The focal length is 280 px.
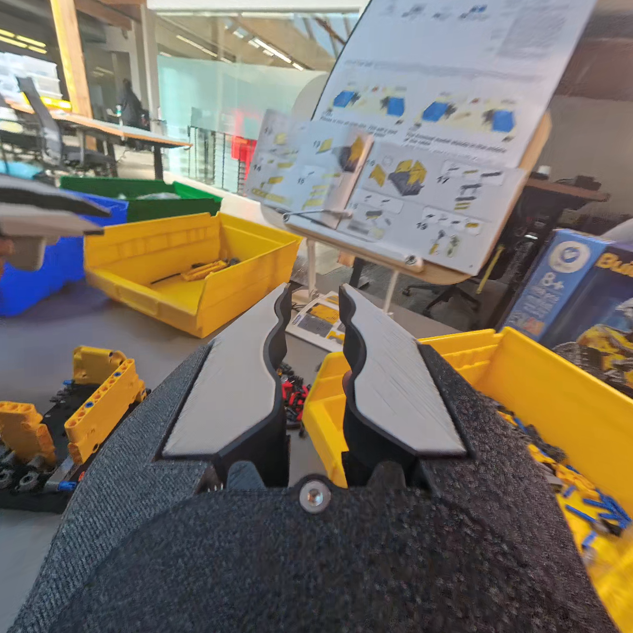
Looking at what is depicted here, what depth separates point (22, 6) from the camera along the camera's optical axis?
4320 mm

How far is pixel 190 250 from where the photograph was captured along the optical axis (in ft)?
1.886

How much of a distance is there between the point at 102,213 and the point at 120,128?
12.572ft

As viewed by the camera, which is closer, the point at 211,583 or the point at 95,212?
the point at 211,583

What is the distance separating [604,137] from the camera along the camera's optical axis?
255.6 cm

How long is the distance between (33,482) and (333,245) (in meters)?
0.370

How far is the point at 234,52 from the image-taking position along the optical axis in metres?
4.284

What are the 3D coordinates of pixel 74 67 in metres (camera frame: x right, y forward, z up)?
(-3.315, 3.843, 3.410)

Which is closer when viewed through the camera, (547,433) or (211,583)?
(211,583)

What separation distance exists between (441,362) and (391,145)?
0.373m

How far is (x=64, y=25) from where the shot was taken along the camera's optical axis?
3593 mm

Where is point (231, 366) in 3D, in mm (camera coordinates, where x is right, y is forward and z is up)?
(-26, 85, -15)

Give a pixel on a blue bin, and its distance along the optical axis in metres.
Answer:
(29,287), 0.378 metres

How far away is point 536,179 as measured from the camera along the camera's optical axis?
4.192 feet

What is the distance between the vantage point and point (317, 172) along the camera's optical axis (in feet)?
1.275

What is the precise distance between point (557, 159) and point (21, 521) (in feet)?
13.138

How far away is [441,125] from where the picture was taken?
34.8cm

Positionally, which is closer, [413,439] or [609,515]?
[413,439]
